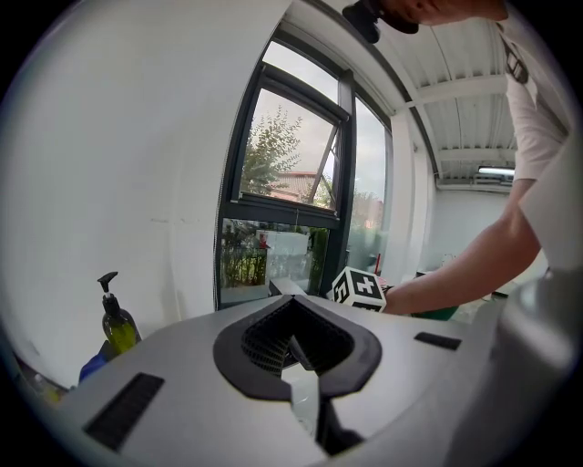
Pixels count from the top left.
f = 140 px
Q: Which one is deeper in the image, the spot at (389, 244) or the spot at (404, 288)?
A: the spot at (389, 244)
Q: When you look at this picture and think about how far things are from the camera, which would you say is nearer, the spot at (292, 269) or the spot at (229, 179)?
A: the spot at (229, 179)
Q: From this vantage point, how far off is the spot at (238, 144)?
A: 0.524 metres
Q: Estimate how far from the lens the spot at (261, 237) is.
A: 0.834 metres
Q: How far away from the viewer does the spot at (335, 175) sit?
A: 0.922 metres
